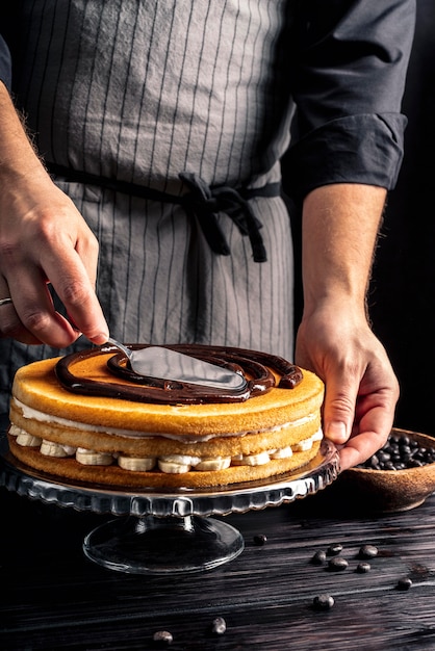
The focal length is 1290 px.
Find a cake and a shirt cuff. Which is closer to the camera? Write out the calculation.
Cake: pixel (164, 419), depth ≈ 96.5 cm
Shirt cuff: pixel (347, 153), depth ≈ 135.3 cm
Compare the depths: 96.5 < 135.3
Answer: cake
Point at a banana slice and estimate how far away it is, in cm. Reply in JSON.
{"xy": [136, 463], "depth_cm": 97.7}
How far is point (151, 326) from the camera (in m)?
1.370
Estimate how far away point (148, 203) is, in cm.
134.4
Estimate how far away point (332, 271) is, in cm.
130.6
